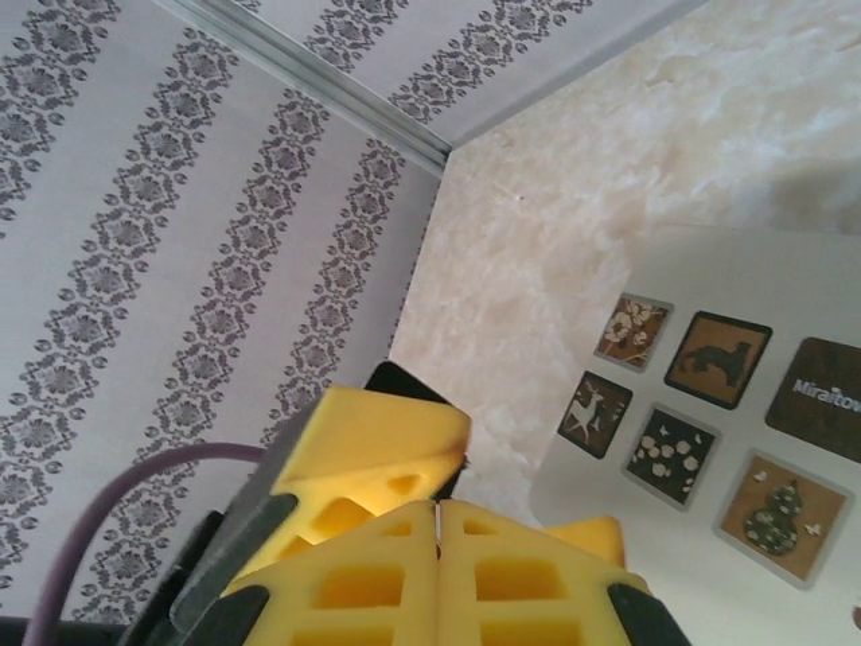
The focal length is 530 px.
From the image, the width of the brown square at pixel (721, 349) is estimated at 1.4 inches.
